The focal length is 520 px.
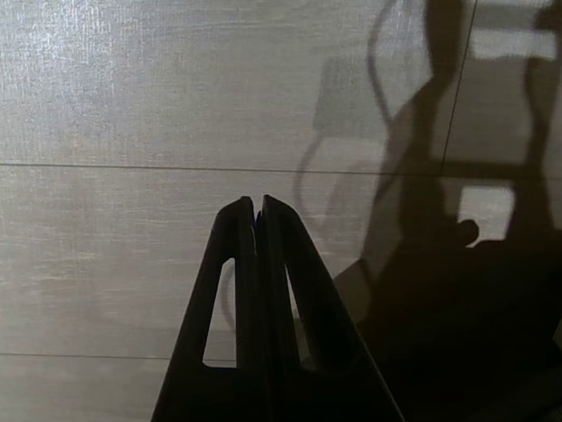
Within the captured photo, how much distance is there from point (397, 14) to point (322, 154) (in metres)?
0.12

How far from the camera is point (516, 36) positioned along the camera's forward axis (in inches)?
16.77

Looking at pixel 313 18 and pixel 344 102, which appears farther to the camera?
pixel 344 102

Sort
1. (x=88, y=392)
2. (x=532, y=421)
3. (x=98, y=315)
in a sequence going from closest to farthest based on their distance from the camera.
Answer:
(x=532, y=421) → (x=98, y=315) → (x=88, y=392)

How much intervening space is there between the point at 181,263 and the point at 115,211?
0.08 meters

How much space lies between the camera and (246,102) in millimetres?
420

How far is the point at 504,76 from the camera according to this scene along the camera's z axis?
43.7 cm

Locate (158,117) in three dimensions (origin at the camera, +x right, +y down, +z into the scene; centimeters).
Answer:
(-9.9, -7.6, 41.6)

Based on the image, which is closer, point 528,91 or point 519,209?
point 528,91

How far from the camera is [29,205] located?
429 mm

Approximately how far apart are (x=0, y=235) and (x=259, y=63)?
0.27 metres

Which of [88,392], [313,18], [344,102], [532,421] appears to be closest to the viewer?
[532,421]

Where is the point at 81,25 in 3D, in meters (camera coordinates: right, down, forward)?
(-0.151, -0.141, 0.383)

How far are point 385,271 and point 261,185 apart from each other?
143 millimetres

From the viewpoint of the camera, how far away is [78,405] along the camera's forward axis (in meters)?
0.51

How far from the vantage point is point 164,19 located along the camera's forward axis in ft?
1.28

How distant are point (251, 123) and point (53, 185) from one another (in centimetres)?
17.6

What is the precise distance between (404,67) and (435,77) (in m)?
0.03

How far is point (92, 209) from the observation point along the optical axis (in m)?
0.44

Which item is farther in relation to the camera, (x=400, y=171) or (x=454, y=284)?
(x=454, y=284)

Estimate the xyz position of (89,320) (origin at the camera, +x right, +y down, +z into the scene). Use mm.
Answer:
(-184, 105, 476)

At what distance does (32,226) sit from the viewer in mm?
435

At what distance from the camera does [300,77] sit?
0.42m
